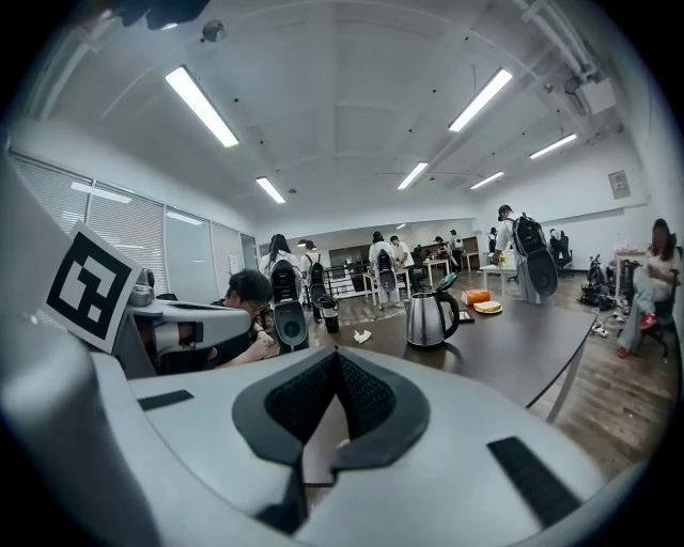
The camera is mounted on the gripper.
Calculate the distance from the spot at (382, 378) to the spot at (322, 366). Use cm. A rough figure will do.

About 4 cm apart.

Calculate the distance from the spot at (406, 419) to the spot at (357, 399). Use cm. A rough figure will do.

About 5 cm apart.

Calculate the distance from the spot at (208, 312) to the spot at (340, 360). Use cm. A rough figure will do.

About 12 cm apart.

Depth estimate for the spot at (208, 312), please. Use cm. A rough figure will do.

Around 12 cm.

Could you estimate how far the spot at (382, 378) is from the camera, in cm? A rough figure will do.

Depth: 7 cm.

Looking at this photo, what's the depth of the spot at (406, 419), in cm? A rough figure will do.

Depth: 4 cm.

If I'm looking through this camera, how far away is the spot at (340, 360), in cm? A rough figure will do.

That's 10 cm.

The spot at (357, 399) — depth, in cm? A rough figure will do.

8 cm from the camera.

